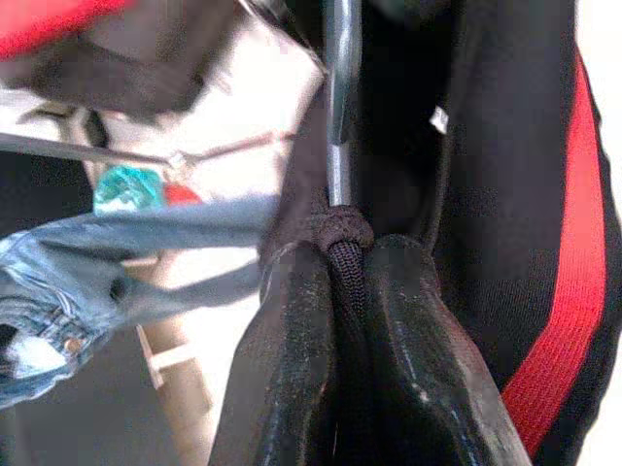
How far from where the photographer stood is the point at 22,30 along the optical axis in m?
0.78

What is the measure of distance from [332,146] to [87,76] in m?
1.06

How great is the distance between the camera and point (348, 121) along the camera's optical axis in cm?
8.3

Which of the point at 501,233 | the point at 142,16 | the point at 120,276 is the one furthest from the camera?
the point at 142,16

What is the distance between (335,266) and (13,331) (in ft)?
1.79

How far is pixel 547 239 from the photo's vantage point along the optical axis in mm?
101

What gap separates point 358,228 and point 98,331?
527mm

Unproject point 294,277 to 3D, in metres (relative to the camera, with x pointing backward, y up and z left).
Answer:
(-0.066, -0.008, 0.003)

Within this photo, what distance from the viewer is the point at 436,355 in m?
0.05

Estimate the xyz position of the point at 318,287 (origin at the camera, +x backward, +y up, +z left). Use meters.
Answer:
(-0.064, -0.009, -0.001)

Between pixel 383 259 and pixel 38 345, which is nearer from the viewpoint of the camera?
pixel 383 259

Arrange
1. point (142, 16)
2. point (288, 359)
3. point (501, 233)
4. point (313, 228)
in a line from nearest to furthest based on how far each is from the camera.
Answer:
point (288, 359), point (313, 228), point (501, 233), point (142, 16)

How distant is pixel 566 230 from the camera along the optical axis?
0.10 metres

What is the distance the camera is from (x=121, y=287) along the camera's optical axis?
1.706 feet

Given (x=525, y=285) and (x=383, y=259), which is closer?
(x=383, y=259)

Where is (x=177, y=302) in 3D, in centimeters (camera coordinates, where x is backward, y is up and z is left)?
(-69.1, -12.5, 24.0)

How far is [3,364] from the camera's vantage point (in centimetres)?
51.4

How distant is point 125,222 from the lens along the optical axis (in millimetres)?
439

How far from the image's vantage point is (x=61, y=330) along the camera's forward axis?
0.47 metres

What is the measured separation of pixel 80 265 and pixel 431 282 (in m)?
0.45

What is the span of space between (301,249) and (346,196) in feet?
0.07

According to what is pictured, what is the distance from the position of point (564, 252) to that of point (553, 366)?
30 mm

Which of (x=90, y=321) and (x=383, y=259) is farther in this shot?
(x=90, y=321)
